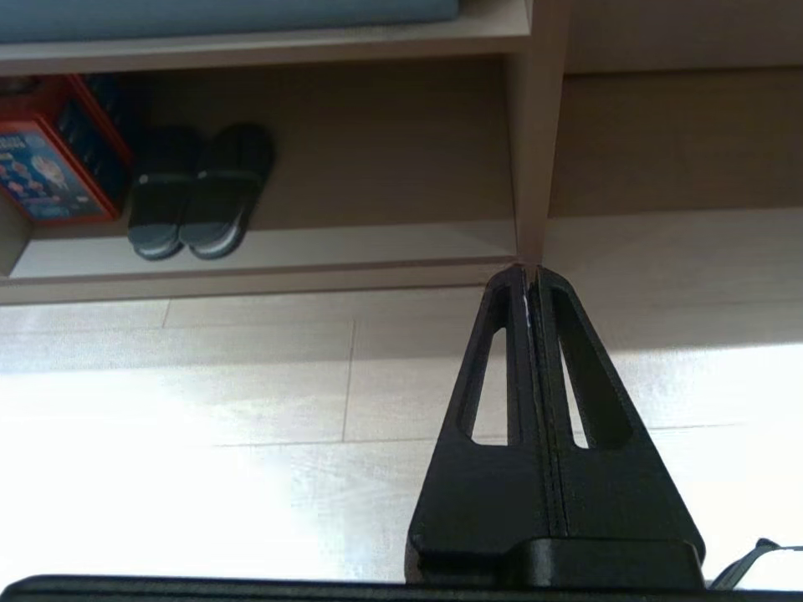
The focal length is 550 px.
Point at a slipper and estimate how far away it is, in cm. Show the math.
Pixel: (234, 165)
Endpoints: (196, 178), (255, 202)
Size in pixels = √((255 - 196)² + (202 - 178)²) = 64 px
True size ≈ 10.4 cm
Depth = focal length · true size / size in pixels = 550 · 10.4 / 64 = 89.4 cm
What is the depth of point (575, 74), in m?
1.091
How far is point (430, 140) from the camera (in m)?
0.944
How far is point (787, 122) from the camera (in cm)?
102.5
